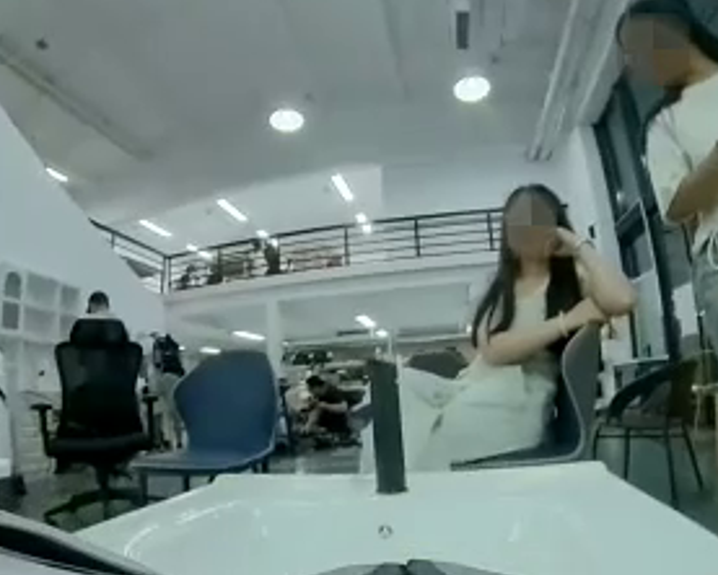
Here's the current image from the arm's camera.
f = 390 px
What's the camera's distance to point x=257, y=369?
152 centimeters.
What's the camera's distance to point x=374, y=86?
571 centimeters.
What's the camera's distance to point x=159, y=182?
745 centimeters.
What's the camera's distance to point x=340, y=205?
715 centimeters.
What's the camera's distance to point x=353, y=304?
662 centimeters.
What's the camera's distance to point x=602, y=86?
450 centimeters.
